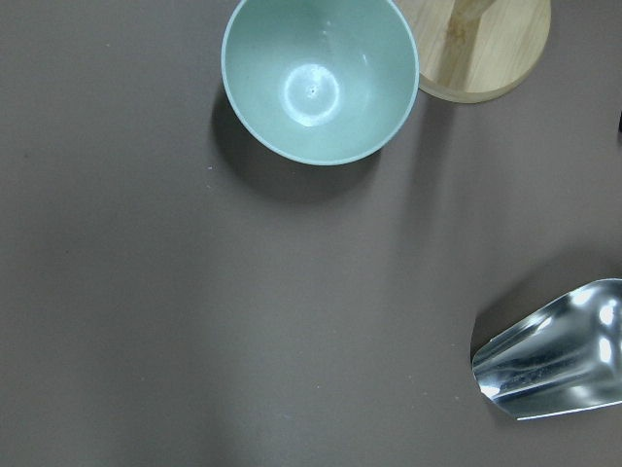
### Say the depth of the spot at pixel (148, 453).
33.4 cm

### Let me know the depth of the spot at pixel (144, 181).
33.9 cm

### Find out if the metal scoop at (549, 365) is farther than 30 cm from the camera
yep

### Range to the spot at pixel (311, 98)?
35.2 cm

### Distance between the spot at pixel (148, 453) and the spot at pixel (468, 129) please
35.8 cm

